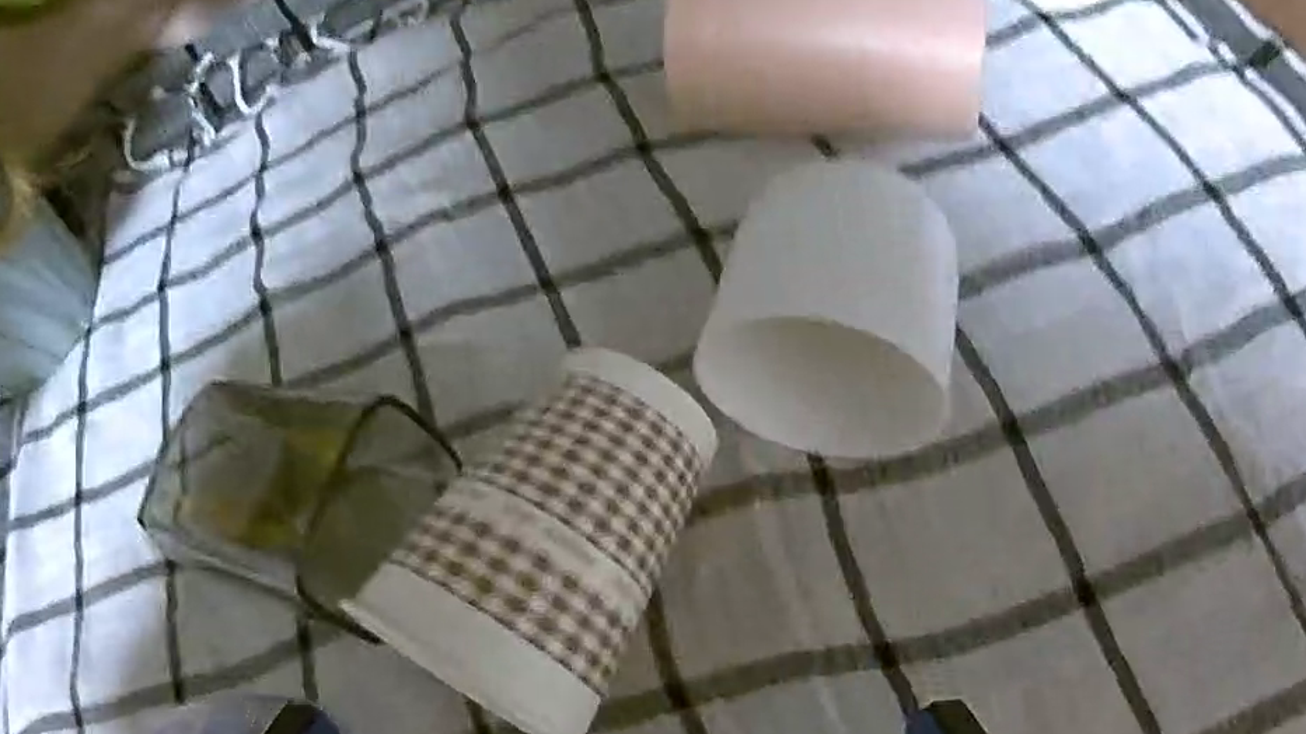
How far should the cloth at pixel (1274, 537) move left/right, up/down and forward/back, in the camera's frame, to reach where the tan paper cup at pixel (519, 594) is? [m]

0.206 to the left, 0.009 down, 0.001 back

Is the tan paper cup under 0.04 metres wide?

no

